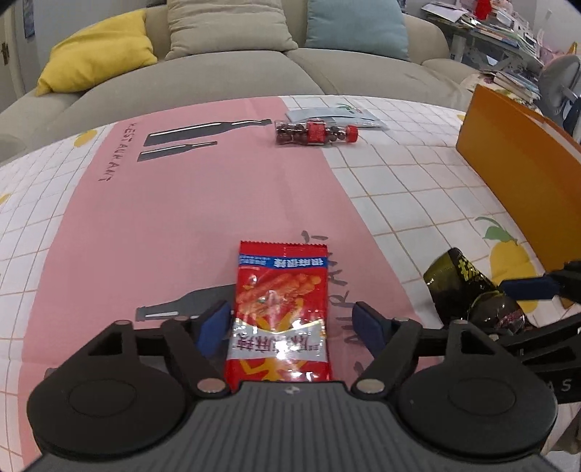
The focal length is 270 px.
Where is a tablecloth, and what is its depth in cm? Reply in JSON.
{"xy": [181, 225], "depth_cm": 20.6}
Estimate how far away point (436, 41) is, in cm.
96.9
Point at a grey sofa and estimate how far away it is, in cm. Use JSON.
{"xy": [225, 69], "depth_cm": 52.8}
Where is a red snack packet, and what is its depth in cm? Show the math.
Location: (281, 309)
Endpoints: (234, 314), (327, 311)
Apparent size = sqrt((327 - 234)^2 + (314 - 311)^2) = 93 px
Real size ≈ 5.0 cm
Depth = focal length * real size / apparent size = 270 * 5.0 / 93 = 14.5 cm
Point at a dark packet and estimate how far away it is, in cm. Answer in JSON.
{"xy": [461, 286], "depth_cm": 15.0}
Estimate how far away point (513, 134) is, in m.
0.222
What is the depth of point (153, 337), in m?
0.082
